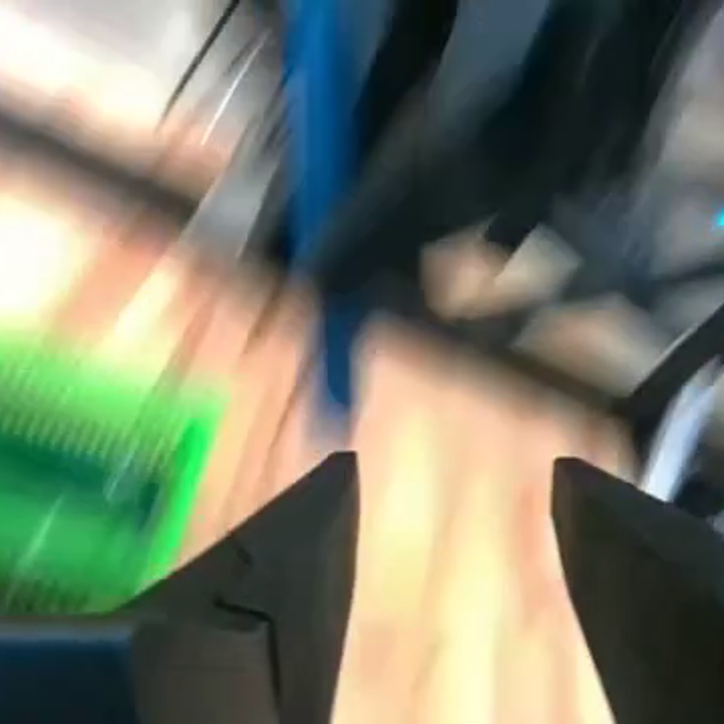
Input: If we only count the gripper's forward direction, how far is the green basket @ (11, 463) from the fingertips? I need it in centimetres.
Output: ~24.1 cm
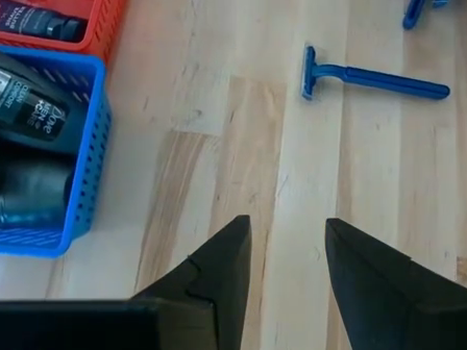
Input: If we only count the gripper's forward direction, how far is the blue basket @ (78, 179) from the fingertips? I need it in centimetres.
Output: ~7.1 cm
